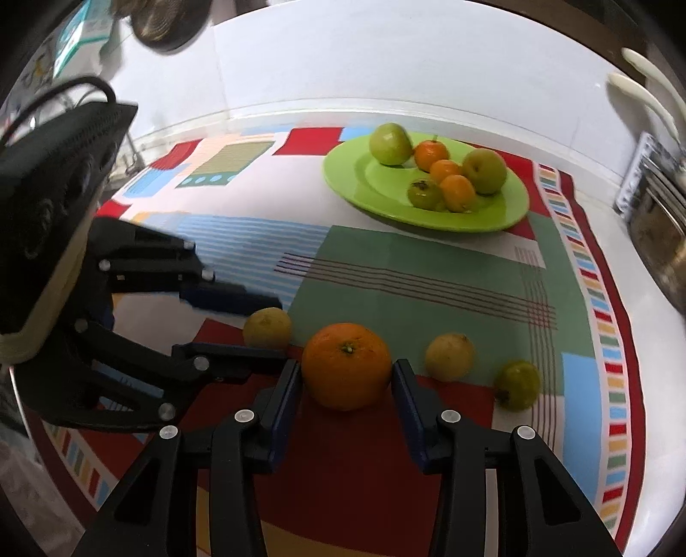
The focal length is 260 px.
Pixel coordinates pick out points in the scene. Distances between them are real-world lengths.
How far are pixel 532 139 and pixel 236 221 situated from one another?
1.364ft

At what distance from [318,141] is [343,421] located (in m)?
0.357

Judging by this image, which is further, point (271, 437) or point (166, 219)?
point (166, 219)

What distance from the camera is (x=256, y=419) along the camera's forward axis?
0.243ft

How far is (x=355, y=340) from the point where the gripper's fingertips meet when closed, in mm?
27

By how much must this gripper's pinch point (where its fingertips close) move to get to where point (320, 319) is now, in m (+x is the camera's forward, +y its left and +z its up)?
(0.032, 0.018, 0.021)

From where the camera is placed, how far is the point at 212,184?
289mm

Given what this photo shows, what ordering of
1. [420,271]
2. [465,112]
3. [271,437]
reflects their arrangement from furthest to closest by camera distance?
[465,112], [420,271], [271,437]

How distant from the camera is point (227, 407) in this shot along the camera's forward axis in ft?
0.418

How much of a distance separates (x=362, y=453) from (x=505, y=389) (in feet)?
0.258

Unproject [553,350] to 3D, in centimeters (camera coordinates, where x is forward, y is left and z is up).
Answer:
(13.6, -14.0, -3.8)

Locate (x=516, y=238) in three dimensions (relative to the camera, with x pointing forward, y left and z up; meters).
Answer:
(0.202, -0.155, 0.051)

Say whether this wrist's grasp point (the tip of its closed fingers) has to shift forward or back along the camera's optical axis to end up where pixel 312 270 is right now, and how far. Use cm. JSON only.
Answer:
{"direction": "forward", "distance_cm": 5.7}

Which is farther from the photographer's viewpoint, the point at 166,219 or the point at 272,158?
the point at 272,158

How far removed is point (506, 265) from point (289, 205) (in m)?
0.201

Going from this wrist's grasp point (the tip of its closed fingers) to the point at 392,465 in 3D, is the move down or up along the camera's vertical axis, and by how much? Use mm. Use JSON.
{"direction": "down", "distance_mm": 47}

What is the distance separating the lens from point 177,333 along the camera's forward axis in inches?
6.20

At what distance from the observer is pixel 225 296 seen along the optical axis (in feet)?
0.435

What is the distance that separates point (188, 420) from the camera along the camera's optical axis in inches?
4.76

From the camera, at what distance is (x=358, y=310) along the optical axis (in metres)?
0.164

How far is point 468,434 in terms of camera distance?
0.212 feet

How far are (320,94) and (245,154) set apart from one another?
15.0cm

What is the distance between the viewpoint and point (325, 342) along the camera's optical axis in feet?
0.358

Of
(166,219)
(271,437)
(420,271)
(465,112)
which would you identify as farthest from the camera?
(465,112)

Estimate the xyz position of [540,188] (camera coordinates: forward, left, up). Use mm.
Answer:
(260, -258, 142)

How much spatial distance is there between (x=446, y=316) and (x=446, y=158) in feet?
0.615

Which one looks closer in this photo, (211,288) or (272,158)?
(211,288)
